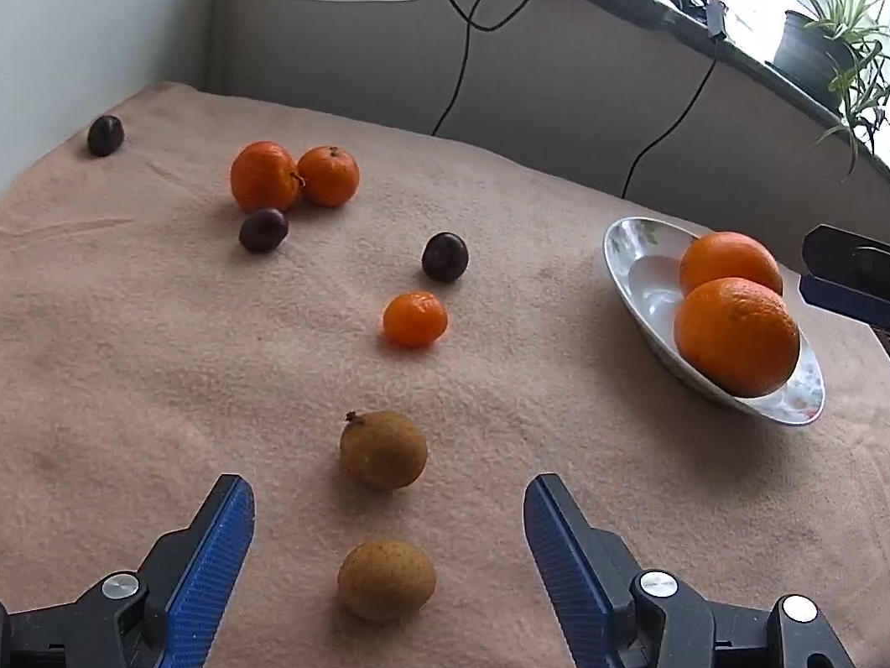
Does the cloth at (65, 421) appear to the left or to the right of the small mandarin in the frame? left
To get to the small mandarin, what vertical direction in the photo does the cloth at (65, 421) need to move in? up
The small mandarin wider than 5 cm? no
